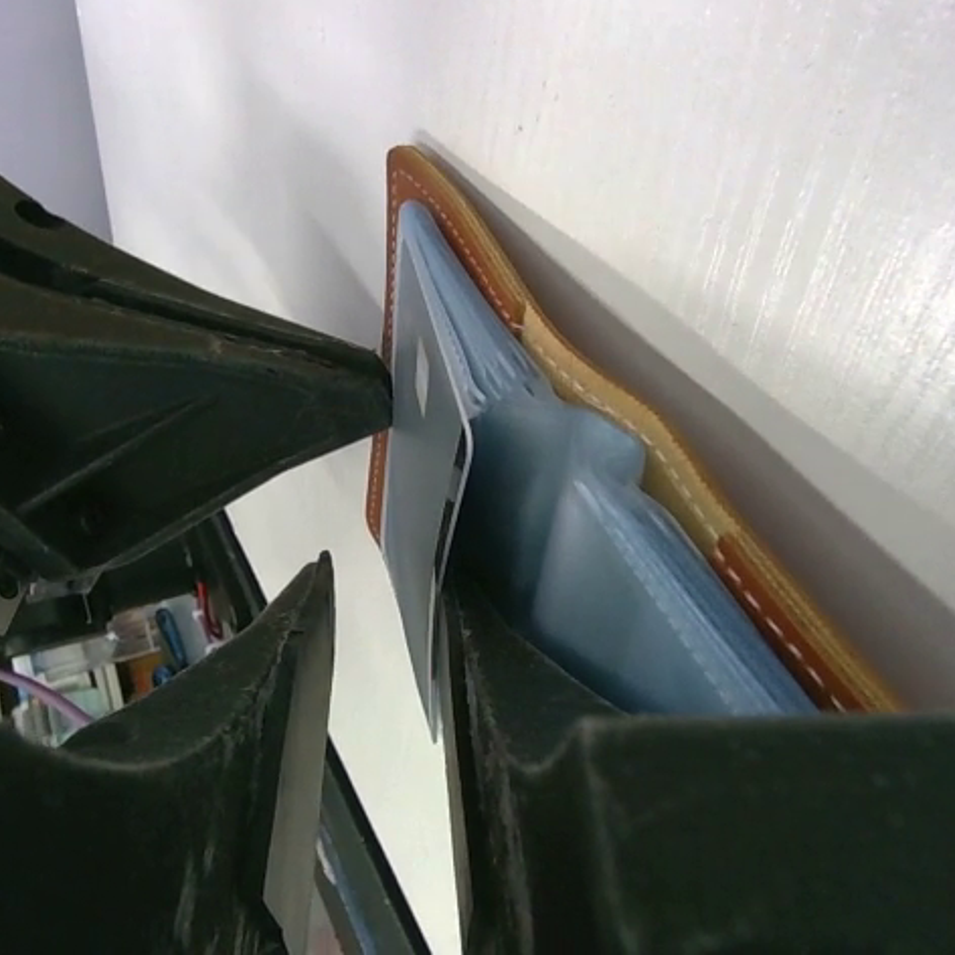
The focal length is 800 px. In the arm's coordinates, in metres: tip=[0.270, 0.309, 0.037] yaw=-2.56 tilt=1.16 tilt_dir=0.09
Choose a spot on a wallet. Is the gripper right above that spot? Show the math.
Wallet: at (828, 672)
Where the gripper would land: (411, 571)
Offset right in the image ≈ 0.082 m
Offset up in the image ≈ 0.031 m (measured parallel to the ground, though from here the point appears below the landing spot)
Image right, in the arm's axes = (cos(yaw), sin(yaw)) = (cos(-2.56), sin(-2.56)) = (-0.836, -0.549)
Image up, in the arm's axes = (-sin(yaw), cos(yaw)) = (0.549, -0.836)
Move = offset right × image right + offset up × image up = 0.082 × (-0.836, -0.549) + 0.031 × (0.549, -0.836) = (-0.052, -0.071) m
New position = tip + move = (0.270, 0.309) + (-0.052, -0.071) = (0.218, 0.238) m
Distance to move = √((-0.052)² + (-0.071)²) = 0.088 m
Lined up (within 0.02 m)? 0.088 ≥ 0.02, so no
